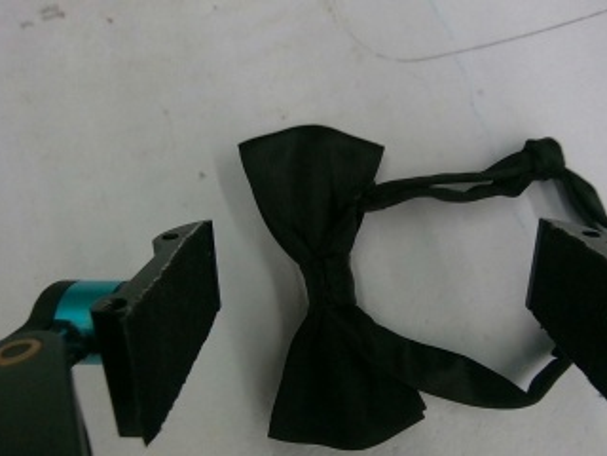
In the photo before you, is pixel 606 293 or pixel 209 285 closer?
pixel 606 293

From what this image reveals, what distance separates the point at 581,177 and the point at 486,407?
8.6 cm

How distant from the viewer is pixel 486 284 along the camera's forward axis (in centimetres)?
13.8

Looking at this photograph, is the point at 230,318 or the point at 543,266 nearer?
the point at 543,266

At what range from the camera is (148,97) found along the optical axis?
0.494ft

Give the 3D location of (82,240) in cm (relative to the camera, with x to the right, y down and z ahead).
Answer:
(-7.4, 0.4, 14.3)

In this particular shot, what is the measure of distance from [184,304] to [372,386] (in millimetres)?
66

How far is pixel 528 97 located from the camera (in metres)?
0.149

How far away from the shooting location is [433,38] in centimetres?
15.3

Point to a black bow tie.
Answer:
[331,285]

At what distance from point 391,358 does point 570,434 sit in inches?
2.68

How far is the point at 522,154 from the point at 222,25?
4.63 inches

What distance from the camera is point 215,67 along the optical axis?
152 millimetres

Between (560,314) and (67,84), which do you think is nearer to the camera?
(560,314)

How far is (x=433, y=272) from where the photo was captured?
0.139 m

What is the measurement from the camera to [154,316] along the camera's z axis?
0.235 ft

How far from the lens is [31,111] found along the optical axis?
150 millimetres

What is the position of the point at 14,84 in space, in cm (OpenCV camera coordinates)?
(-10.2, -5.1, 15.2)
